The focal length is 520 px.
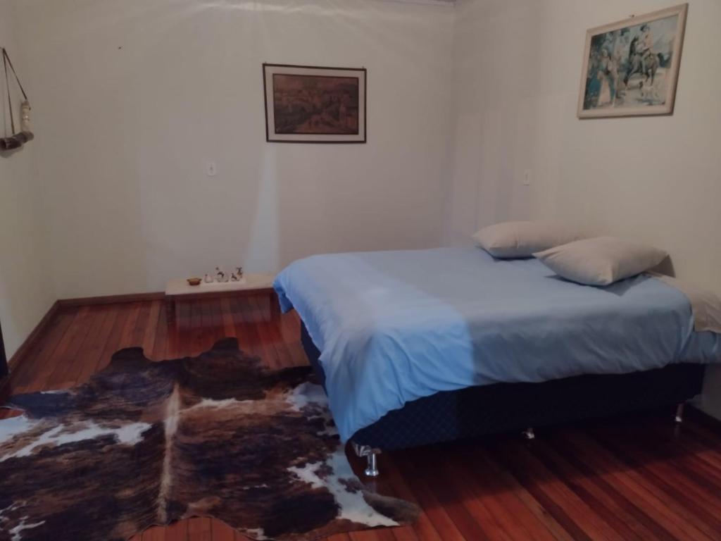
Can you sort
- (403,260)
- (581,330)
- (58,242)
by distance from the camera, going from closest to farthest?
(581,330) < (403,260) < (58,242)

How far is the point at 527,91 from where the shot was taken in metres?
3.64

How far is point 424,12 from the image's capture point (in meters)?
4.45

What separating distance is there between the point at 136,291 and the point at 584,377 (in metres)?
3.48

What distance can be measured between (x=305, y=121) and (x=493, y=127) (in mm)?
1531

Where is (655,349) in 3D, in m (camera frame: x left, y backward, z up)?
(-1.24, -2.19, -0.33)

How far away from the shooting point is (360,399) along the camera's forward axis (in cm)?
185

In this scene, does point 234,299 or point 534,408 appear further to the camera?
point 234,299

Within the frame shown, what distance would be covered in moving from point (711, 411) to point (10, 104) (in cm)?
440

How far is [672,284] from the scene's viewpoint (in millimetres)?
2377

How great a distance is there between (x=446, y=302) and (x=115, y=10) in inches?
133

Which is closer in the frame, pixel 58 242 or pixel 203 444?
pixel 203 444

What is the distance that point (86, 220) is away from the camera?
4.03m

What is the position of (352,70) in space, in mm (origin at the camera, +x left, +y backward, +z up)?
(68, -4387, 1686)

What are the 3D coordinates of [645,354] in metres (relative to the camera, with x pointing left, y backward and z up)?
(-1.19, -2.18, -0.35)

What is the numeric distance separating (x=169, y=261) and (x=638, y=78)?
3.53 meters

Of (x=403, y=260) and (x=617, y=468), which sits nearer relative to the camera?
(x=617, y=468)

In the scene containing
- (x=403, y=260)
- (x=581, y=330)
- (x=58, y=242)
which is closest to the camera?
(x=581, y=330)

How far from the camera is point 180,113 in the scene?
4.07 meters

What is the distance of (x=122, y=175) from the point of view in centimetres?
404

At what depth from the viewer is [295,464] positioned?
215 cm

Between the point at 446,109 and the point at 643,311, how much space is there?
9.94 ft

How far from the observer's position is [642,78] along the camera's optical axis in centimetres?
271
